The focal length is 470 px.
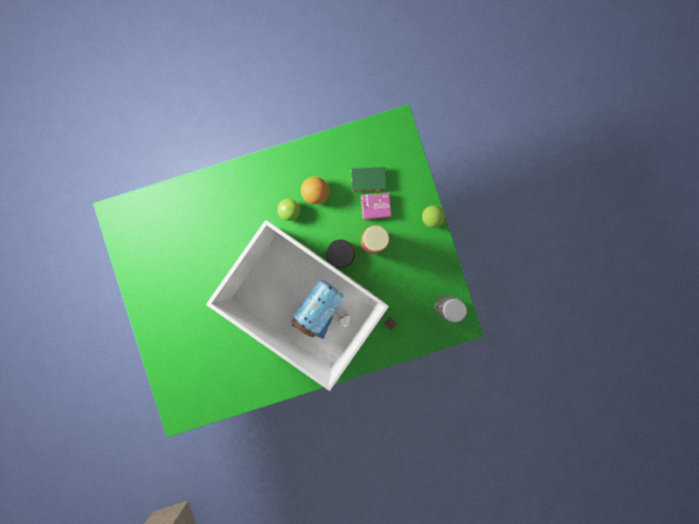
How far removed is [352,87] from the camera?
2117 mm

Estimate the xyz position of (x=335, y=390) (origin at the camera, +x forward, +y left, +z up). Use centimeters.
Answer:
(210.3, 6.0, -57.3)

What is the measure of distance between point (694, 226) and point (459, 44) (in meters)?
1.33

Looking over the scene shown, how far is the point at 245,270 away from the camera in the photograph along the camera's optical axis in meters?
1.33

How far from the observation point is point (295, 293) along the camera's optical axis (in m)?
1.41

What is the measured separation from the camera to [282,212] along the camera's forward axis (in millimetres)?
1363

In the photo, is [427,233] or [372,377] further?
[372,377]

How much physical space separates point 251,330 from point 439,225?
2.011 ft

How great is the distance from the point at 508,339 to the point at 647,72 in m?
1.35

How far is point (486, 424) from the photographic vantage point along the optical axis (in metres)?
2.10

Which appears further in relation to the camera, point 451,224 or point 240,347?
point 451,224

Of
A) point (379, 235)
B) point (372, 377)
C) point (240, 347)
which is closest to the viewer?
point (379, 235)

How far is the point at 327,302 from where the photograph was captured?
4.214 feet

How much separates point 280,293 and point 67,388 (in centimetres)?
133.3

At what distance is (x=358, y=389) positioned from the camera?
210.4 cm

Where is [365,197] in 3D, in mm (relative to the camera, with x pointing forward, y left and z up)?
(1394, -48, 189)

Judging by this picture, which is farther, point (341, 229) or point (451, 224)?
point (451, 224)

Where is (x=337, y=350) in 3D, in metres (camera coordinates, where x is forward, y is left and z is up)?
(1.413, 0.035, -0.265)

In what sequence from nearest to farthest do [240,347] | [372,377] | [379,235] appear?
1. [379,235]
2. [240,347]
3. [372,377]

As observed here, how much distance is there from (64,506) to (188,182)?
167.8 centimetres

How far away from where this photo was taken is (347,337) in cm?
141.3

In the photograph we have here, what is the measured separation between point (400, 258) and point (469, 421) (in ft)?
3.49

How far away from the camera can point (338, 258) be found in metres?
1.38
